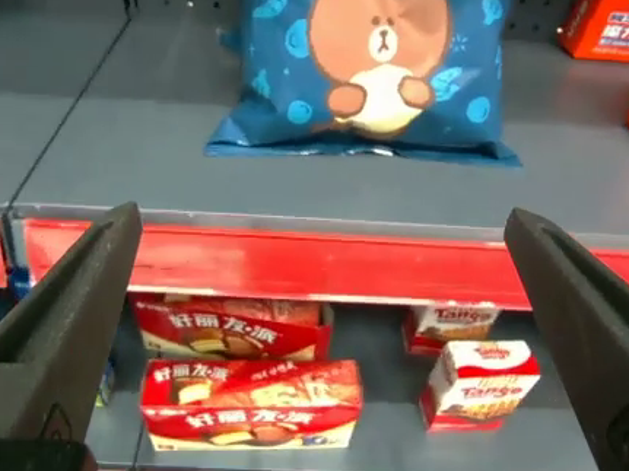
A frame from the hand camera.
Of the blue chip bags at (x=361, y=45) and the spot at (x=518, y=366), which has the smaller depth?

the blue chip bags at (x=361, y=45)

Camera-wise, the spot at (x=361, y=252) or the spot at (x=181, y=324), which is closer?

the spot at (x=361, y=252)

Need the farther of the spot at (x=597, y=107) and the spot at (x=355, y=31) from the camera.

the spot at (x=597, y=107)

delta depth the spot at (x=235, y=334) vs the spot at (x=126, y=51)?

about 20.4 centimetres

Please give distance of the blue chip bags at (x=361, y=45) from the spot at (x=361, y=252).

about 13.8 centimetres

